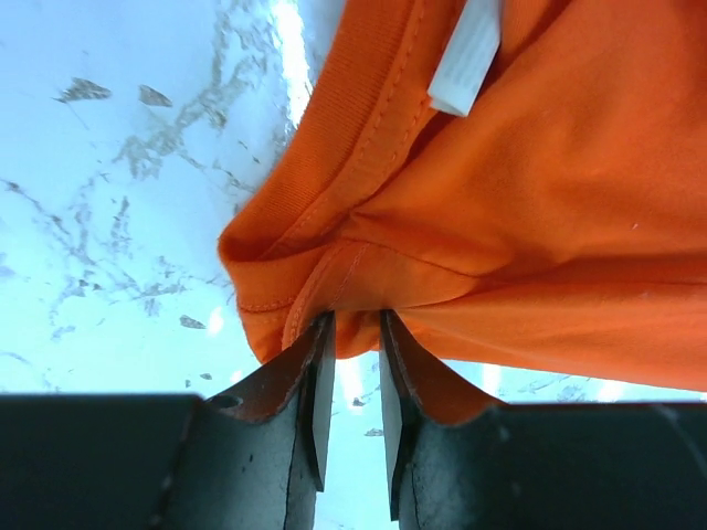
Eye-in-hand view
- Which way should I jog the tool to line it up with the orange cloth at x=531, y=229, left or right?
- Right!
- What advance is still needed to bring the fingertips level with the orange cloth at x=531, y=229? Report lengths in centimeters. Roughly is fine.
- It's 1 cm.
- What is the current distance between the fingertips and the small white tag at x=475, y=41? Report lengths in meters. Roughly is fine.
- My estimate: 0.09 m.
